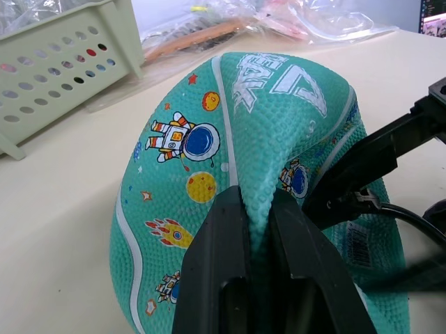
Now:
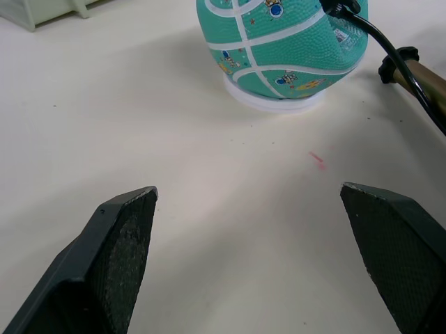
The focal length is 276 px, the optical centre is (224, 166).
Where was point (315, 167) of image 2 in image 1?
out of view
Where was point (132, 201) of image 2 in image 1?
on the gripper
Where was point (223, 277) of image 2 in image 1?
out of view
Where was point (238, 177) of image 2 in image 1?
out of view
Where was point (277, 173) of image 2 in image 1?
out of view
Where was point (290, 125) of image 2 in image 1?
out of view
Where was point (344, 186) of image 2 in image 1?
on the gripper
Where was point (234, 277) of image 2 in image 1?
out of view
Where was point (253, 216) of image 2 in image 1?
out of view
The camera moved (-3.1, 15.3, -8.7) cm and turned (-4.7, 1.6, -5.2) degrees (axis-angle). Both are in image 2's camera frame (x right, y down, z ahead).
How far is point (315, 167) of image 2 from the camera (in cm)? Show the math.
In image 1: out of view, so can't triangulate
Depth by eye ~ 22.2 cm
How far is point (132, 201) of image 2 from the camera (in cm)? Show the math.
In image 1: it moves with the camera, so can't triangulate
Depth by eye ~ 7.9 cm
